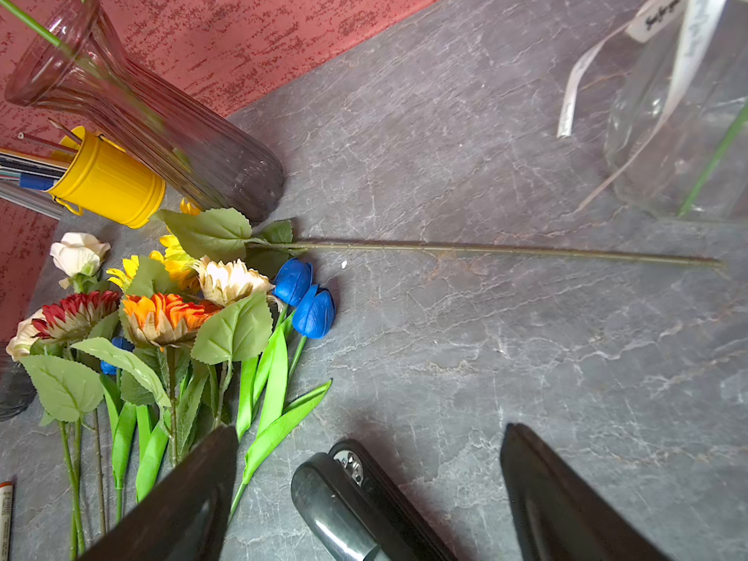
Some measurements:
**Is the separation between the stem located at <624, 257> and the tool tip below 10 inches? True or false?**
true

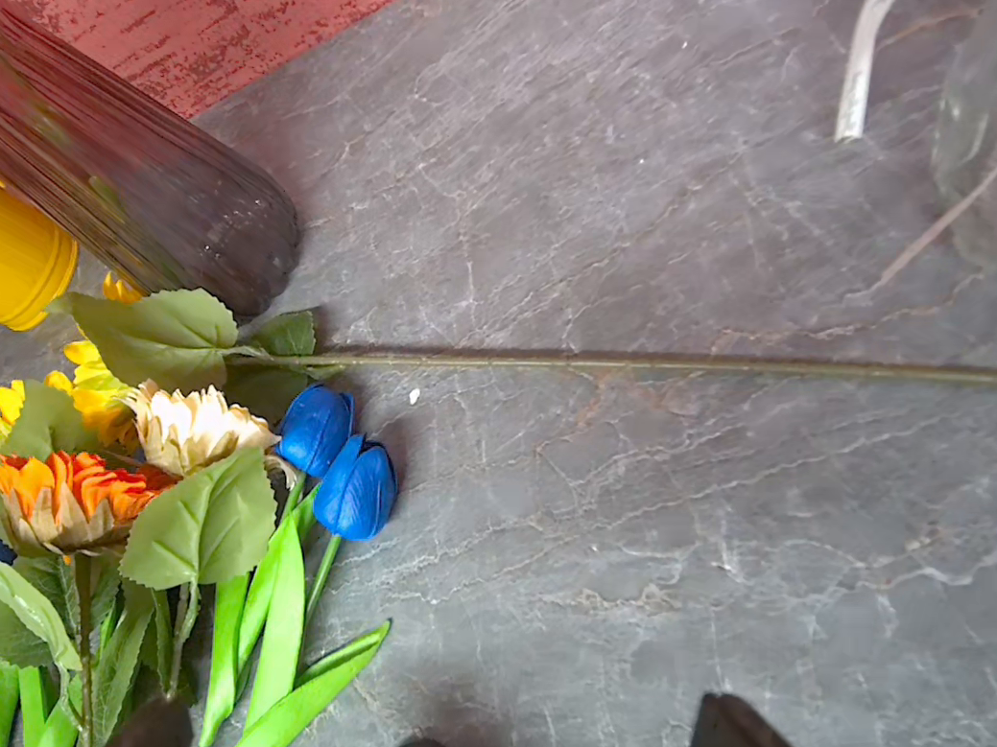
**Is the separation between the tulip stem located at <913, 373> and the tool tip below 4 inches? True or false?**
false

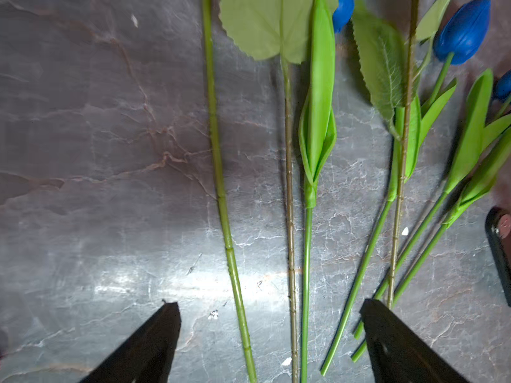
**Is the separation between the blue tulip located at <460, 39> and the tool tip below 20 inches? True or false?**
true

